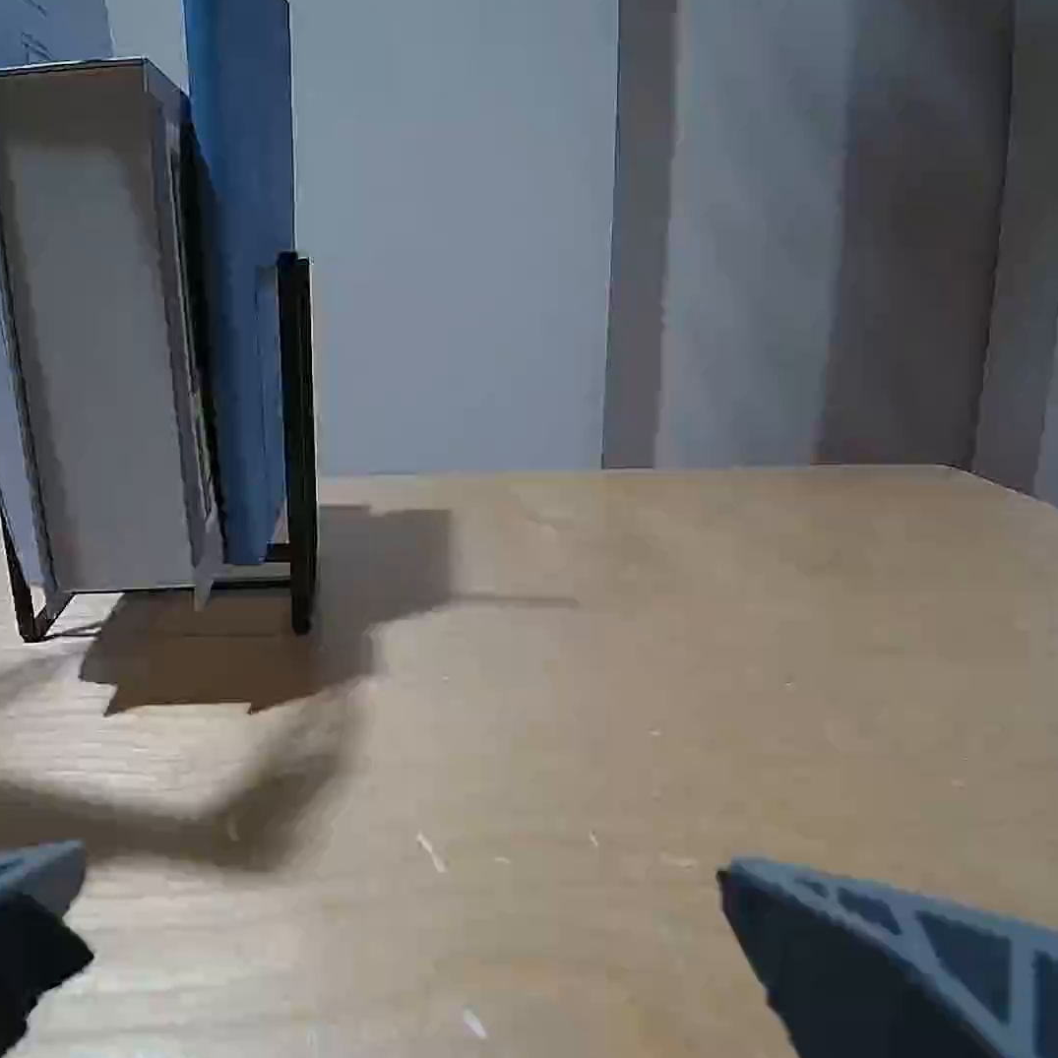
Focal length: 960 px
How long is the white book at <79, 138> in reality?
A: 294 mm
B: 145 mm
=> B
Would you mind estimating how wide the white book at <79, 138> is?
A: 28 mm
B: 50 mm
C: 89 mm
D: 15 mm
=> B
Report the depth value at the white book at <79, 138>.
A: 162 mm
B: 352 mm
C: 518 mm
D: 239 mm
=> D
